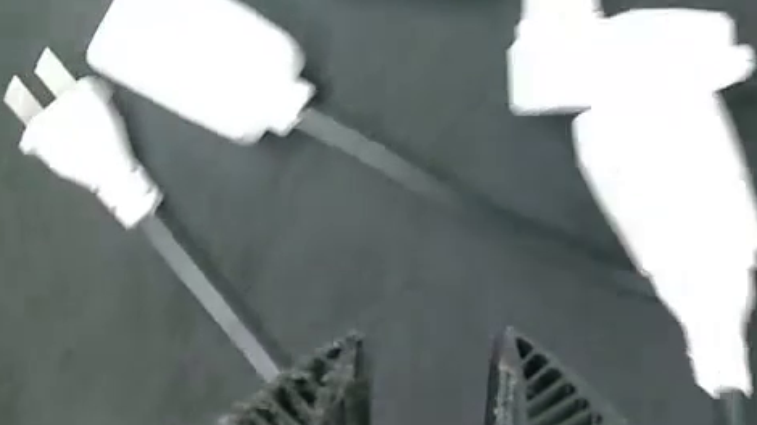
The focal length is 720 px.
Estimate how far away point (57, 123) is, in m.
0.21
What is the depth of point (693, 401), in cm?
20.3
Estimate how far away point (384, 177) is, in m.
0.21
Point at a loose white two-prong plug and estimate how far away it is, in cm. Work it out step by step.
Location: (84, 144)
Edge pixels: (13, 81), (153, 183)
Apparent span = √((153 − 13)² + (183 − 81)²) = 173 px
Physical span ≈ 5.3 cm
Depth = focal length × physical span / apparent span = 720 × 5.3 / 173 = 22.1 cm
